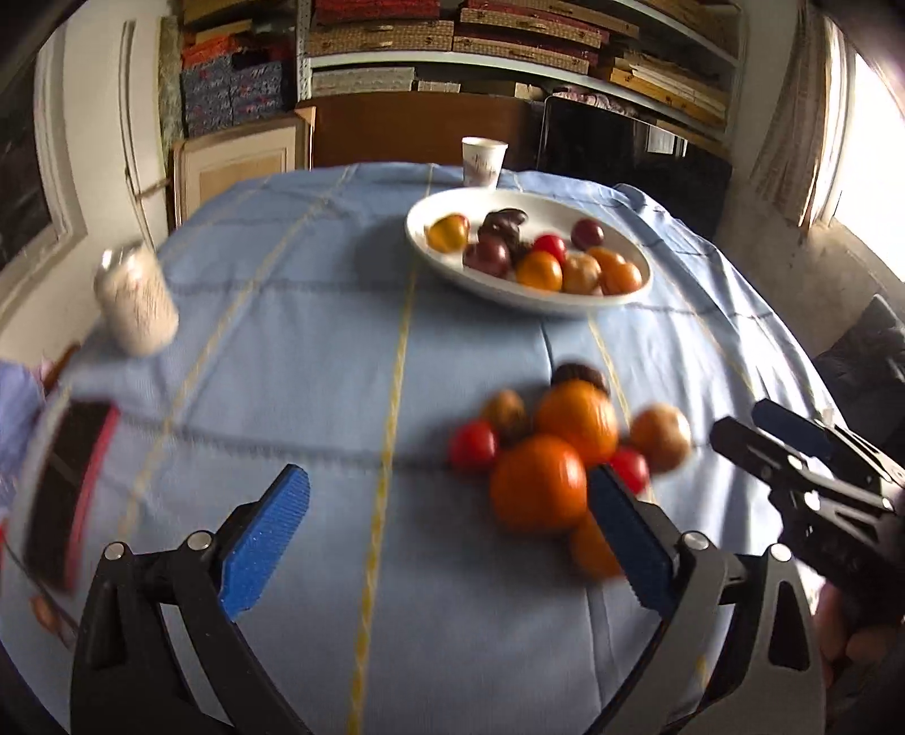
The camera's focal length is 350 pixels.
Up or down: where is the dark wrinkled fruit at 570,371 in the image relative to the white paper cup at 482,154?
down
would the dark wrinkled fruit at 570,371 travel farther from the camera or closer to it on its way to the white plate at 548,215?
farther
With the gripper camera view in mind, would the small red tomato at 475,445 be wider than 0.4 inches? Answer yes or no.
Yes
